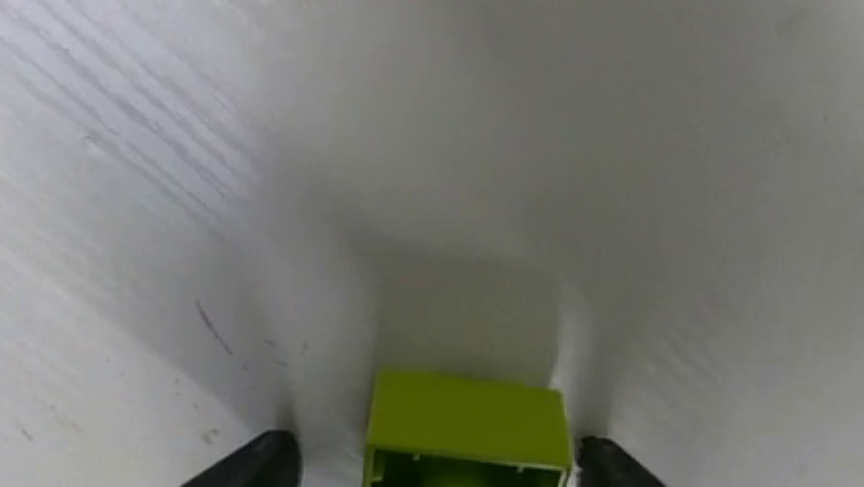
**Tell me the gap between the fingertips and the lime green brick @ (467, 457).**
1.1in

